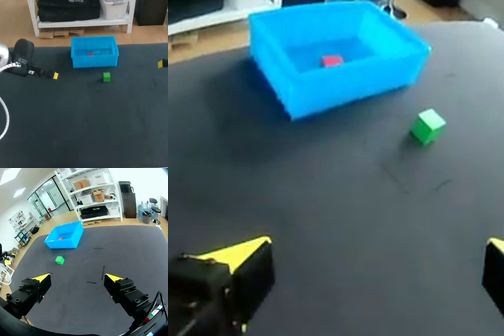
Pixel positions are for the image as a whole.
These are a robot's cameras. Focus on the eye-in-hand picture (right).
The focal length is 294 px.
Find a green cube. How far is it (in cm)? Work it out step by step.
Position in the image: (426, 124)
Endpoints: (414, 139), (439, 114)
Size in the image = sqrt((439 - 414)^2 + (139 - 114)^2) = 35 px
True size: about 4.7 cm
Distance from the camera = focal length * true size / size in the image = 294 * 4.7 / 35 = 39.5 cm
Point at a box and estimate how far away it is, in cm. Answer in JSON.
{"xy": [282, 80], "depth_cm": 33.2}
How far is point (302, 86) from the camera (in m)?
0.318
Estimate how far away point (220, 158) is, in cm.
28.9
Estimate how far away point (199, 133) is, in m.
0.301
